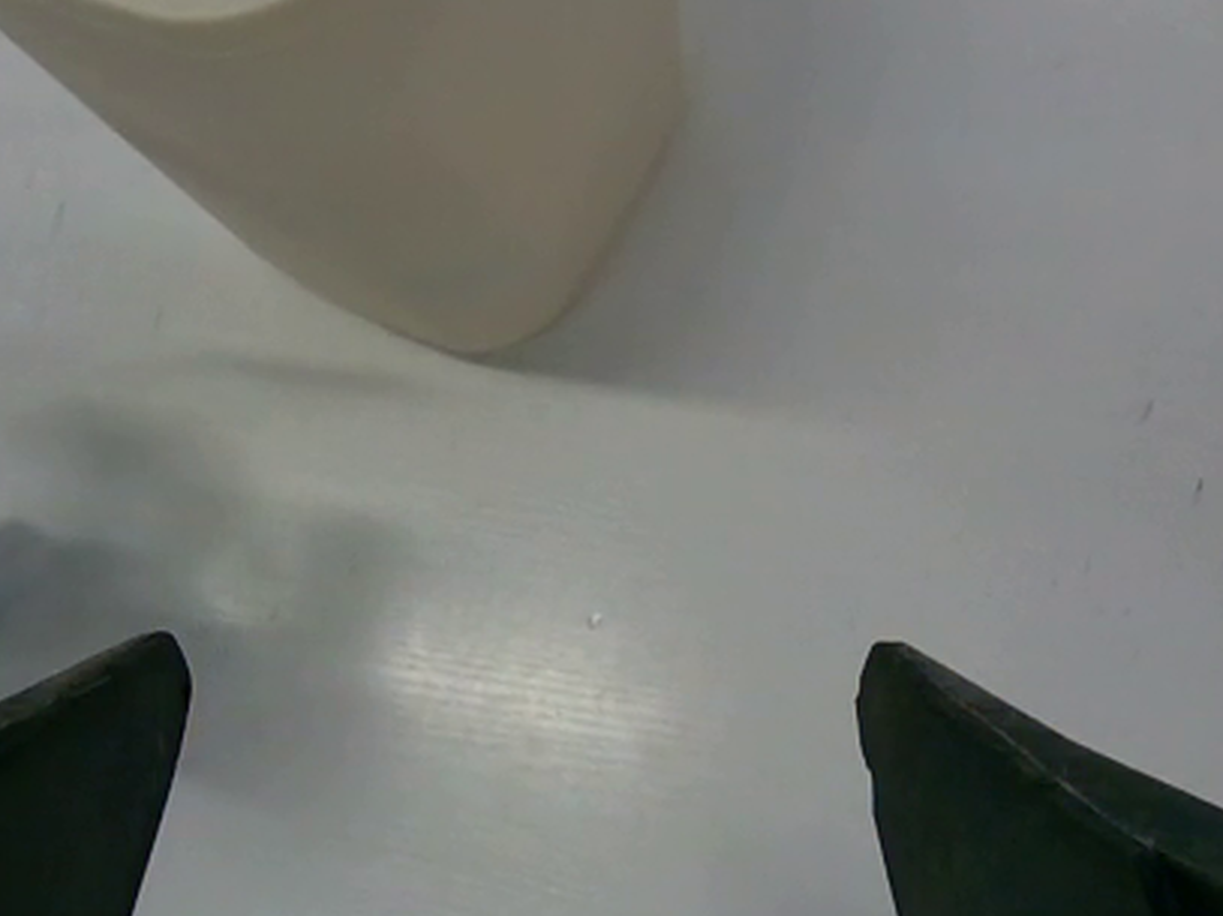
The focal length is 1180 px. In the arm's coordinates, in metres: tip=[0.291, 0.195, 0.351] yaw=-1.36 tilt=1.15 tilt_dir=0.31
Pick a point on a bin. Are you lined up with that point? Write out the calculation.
Bin: at (425, 112)
Where the gripper would land, going straight down: (739, 782)
Gap right in the picture ≈ -0.064 m
Gap up in the picture ≈ 0.175 m
Picture right, in the arm's axes = (cos(yaw), sin(yaw)) = (cos(-1.36), sin(-1.36)) = (0.209, -0.978)
Picture up, in the arm's axes = (-sin(yaw), cos(yaw)) = (0.978, 0.209)
Move = gap right × picture right + gap up × picture up = -0.064 × (0.209, -0.978) + 0.175 × (0.978, 0.209) = (0.158, 0.099) m
New position = tip + move = (0.291, 0.195) + (0.158, 0.099) = (0.449, 0.294) m
Distance to move = √(0.158² + 0.099²) = 0.186 m
Lined up (within 0.02 m)? 0.186 ≥ 0.02, so no
